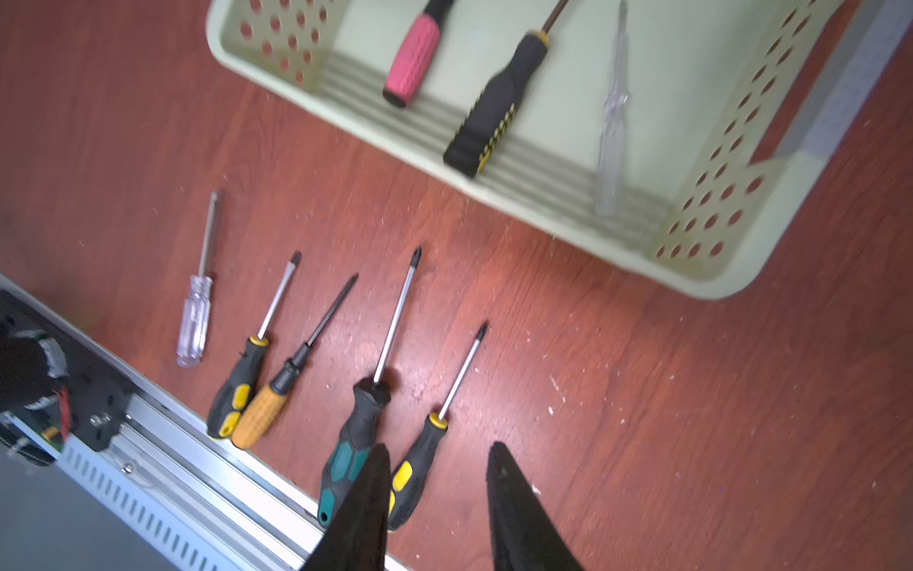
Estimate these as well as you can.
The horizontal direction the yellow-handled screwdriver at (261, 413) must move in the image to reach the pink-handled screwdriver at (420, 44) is right.
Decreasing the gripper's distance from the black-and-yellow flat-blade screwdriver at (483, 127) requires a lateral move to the right.
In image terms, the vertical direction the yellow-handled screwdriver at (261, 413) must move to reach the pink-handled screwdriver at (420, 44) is up.
